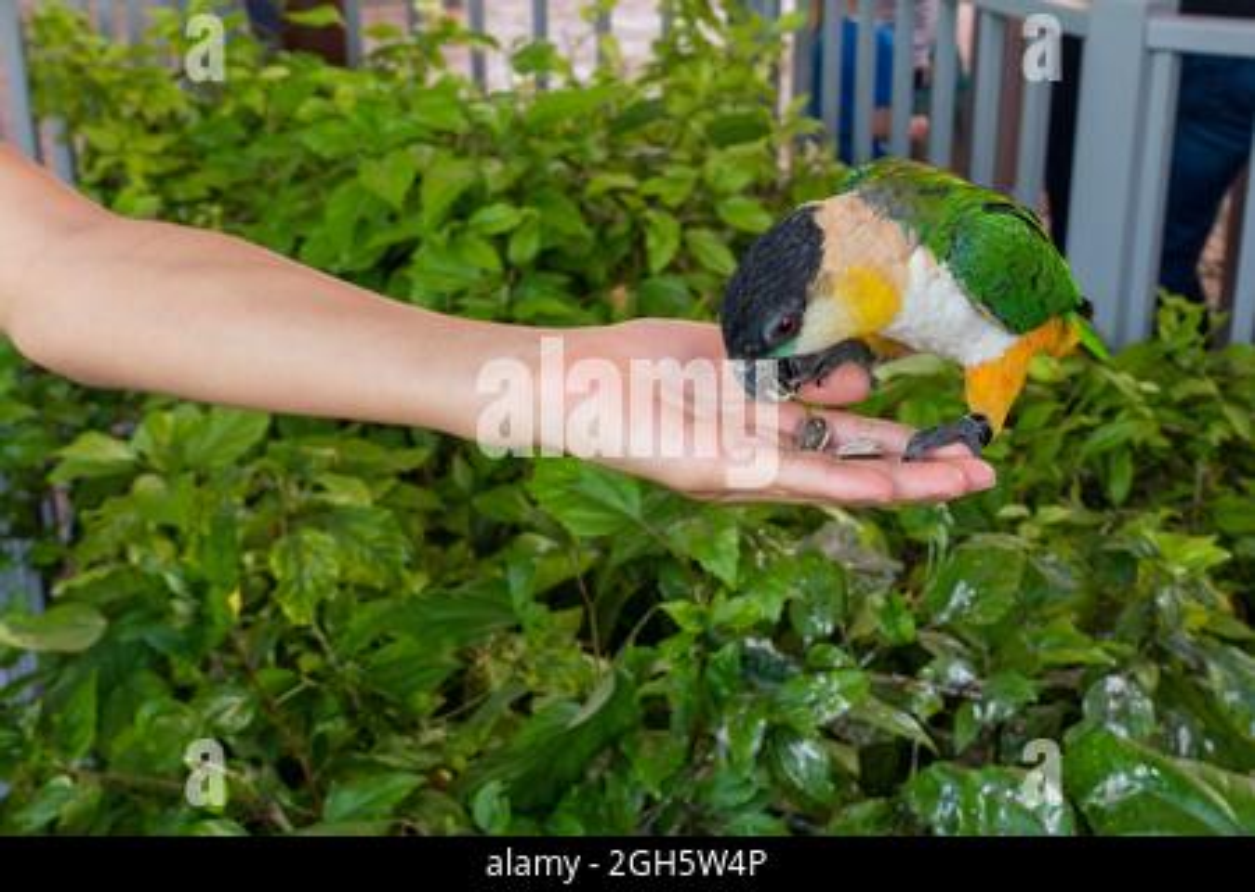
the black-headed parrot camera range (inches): 38.4
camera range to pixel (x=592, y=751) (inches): 42.1
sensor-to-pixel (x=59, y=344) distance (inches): 39.3
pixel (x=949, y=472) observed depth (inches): 37.1
